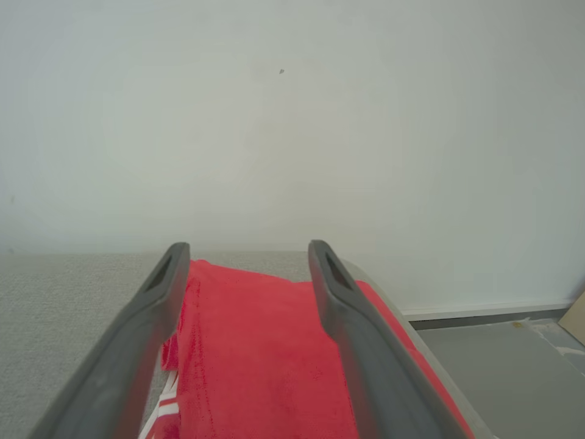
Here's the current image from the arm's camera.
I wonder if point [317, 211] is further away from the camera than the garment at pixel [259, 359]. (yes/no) Yes.
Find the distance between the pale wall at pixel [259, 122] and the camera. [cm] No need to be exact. 42 cm.
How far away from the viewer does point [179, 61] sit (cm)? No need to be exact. 37 cm.
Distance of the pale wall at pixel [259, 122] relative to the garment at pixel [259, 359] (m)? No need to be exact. 0.32 m.
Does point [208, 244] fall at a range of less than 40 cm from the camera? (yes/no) No.
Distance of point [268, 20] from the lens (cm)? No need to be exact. 38 cm.
